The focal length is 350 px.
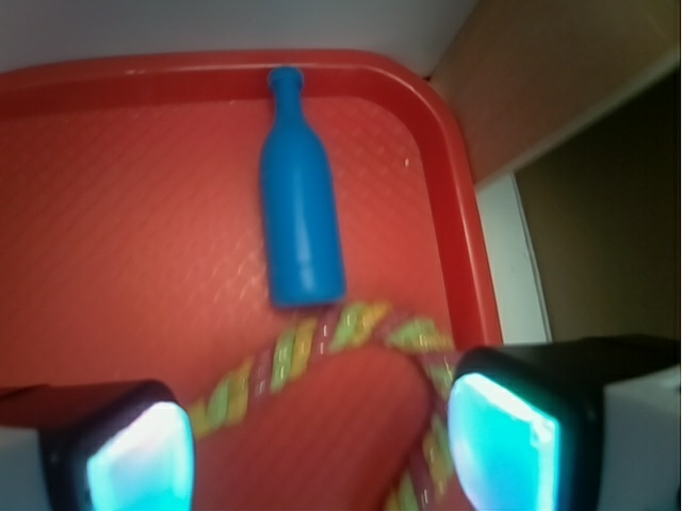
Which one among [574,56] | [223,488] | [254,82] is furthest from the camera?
[254,82]

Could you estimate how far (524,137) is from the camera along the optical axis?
0.14 m

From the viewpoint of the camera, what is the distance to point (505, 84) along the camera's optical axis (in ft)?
0.48

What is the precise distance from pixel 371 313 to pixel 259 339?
0.05 meters

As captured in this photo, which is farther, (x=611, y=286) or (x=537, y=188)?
(x=537, y=188)

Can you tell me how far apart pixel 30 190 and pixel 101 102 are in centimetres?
5.4

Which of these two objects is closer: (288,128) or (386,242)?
(288,128)

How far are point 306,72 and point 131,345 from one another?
15.3cm

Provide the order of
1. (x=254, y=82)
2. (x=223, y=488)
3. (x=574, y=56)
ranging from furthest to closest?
(x=254, y=82) > (x=223, y=488) > (x=574, y=56)

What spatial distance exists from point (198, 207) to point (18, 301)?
0.298ft

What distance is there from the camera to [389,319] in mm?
154

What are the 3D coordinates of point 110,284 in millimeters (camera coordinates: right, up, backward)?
(-95, -11, -153)

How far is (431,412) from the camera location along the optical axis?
0.16m

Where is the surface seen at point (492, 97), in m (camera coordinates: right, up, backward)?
(0.076, 0.074, -0.154)

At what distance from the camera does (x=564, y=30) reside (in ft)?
0.37

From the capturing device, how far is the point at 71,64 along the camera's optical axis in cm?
15.6

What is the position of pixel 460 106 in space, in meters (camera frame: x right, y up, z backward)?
(0.070, 0.079, -0.176)

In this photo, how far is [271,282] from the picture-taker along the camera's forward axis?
0.14 meters

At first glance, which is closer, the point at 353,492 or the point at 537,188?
the point at 353,492

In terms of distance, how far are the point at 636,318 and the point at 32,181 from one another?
276 millimetres

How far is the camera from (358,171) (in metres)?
0.18

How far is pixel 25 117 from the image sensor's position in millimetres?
159
